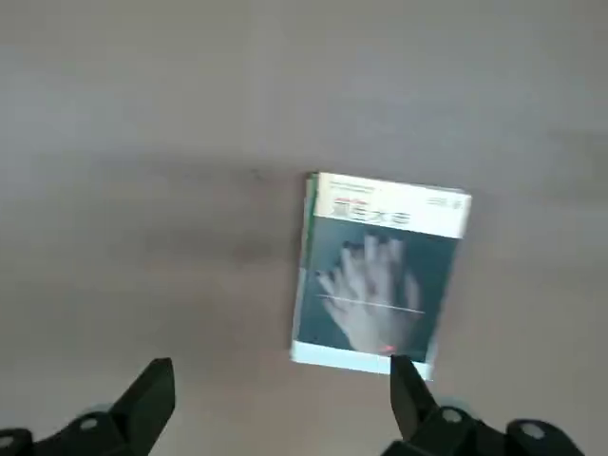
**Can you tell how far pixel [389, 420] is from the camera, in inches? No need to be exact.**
21 inches

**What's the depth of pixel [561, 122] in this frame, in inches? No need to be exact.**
17 inches

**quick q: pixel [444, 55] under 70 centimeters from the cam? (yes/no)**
yes

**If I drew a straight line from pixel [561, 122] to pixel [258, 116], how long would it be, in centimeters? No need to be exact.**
36 centimeters

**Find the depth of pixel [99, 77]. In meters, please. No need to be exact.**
0.45 meters

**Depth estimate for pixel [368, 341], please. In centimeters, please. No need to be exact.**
45 centimeters

